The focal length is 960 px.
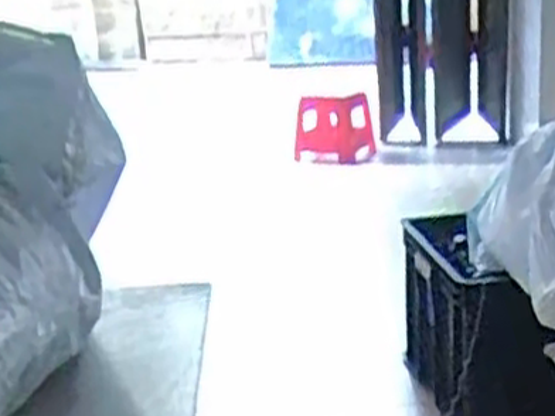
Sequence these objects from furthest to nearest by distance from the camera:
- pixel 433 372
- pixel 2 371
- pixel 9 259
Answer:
pixel 433 372 → pixel 9 259 → pixel 2 371

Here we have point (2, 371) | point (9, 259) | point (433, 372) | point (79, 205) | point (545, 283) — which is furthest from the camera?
point (433, 372)

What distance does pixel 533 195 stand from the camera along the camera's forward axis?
1.575m

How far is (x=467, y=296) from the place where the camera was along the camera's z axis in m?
1.810

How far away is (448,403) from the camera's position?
5.998 ft

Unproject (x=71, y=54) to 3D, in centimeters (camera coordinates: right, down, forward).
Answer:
(-17.3, -12.9, 82.1)

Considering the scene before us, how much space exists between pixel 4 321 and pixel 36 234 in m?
0.097

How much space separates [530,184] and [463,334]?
0.362m

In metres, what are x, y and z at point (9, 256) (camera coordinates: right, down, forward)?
(-0.191, 0.035, 0.692)

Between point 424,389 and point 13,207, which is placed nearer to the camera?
point 13,207

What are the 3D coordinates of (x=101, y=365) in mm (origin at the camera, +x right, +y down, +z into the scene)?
(-148, 133, 814)

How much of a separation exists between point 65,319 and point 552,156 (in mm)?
967

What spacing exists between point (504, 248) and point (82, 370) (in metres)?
0.988

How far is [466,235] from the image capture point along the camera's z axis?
185.9 centimetres

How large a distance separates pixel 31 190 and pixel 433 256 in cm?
127.3

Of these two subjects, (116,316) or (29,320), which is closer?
(29,320)

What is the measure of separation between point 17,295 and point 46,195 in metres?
0.109

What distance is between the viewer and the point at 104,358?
0.824 meters

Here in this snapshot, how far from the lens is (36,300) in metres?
0.689

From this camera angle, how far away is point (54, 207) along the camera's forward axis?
2.534 ft

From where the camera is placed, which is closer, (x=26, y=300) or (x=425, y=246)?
(x=26, y=300)

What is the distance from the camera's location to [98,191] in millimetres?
806

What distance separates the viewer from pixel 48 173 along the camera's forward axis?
0.762 m
